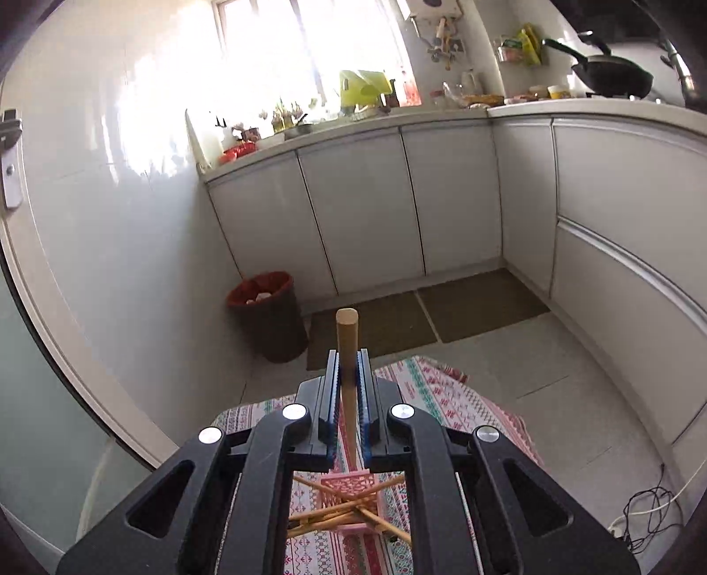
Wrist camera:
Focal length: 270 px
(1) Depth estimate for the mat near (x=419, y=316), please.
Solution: ~1094 mm
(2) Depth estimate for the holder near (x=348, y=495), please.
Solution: ~269 mm
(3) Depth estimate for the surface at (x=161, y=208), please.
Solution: ~662 mm
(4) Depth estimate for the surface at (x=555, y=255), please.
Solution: ~734 mm
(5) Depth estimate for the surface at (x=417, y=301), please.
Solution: ~1182 mm
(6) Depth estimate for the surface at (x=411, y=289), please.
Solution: ~1236 mm
